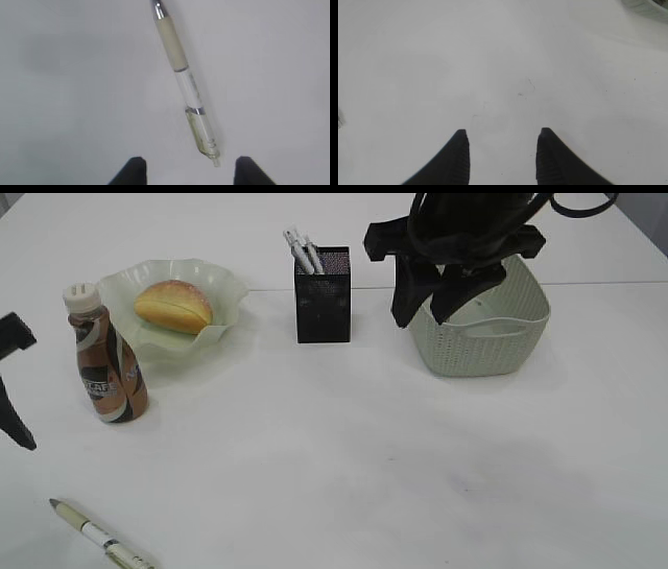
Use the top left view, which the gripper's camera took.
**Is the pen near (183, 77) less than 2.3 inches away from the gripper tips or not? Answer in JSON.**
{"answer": false}

